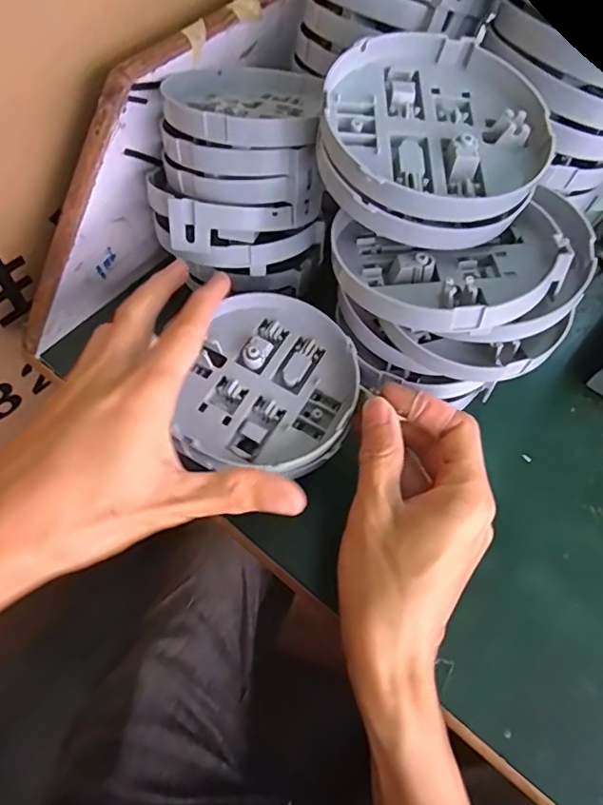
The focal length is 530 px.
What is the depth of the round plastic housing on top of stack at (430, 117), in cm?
24.7
